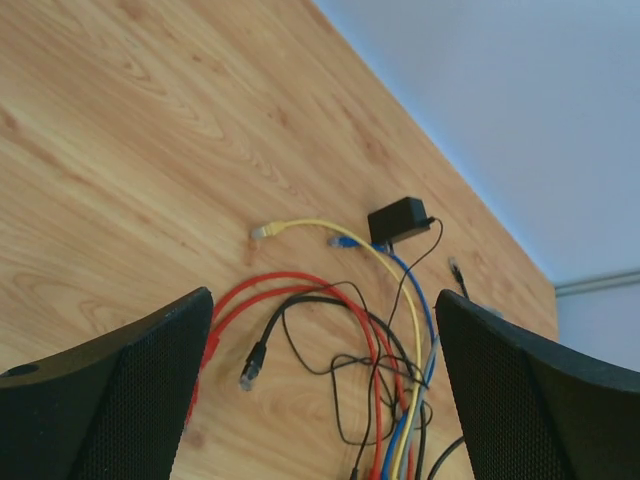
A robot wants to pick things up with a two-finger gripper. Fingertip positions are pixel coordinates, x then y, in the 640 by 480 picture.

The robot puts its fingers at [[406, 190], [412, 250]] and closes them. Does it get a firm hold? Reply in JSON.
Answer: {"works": true}

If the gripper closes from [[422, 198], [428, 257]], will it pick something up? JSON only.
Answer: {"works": false, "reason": "misses"}

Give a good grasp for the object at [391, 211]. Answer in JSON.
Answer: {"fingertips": [[394, 191], [420, 244]]}

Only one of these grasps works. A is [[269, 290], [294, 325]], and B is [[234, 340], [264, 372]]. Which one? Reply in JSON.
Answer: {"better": "B", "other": "off_balance"}

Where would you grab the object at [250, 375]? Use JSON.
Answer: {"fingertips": [[248, 325], [271, 347]]}

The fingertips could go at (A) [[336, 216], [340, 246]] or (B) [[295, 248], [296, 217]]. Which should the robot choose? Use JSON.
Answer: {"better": "A", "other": "off_balance"}

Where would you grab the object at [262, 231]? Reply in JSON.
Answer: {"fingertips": [[335, 219], [335, 241]]}

